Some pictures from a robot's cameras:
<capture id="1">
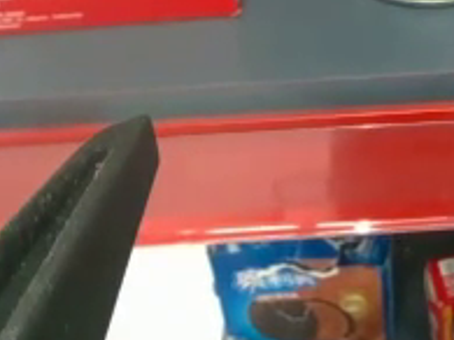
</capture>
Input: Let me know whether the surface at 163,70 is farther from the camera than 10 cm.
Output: yes
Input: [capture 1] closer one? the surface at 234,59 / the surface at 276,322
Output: the surface at 234,59
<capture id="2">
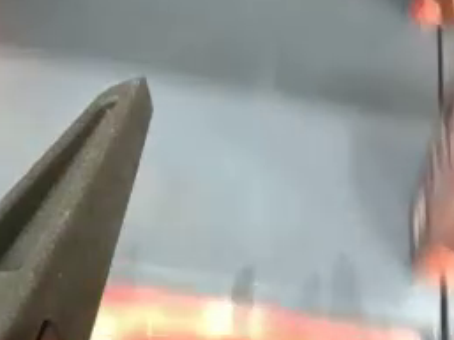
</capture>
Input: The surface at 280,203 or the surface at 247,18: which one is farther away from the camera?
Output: the surface at 247,18
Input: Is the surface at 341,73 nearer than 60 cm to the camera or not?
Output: yes
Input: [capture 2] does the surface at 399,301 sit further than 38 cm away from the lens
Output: no
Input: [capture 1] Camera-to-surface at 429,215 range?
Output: ~23 cm
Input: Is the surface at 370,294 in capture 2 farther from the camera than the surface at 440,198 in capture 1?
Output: yes
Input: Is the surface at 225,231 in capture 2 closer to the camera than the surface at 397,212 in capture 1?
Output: no
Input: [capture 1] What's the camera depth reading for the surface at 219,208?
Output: ~24 cm
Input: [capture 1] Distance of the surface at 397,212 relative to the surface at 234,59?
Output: ~7 cm
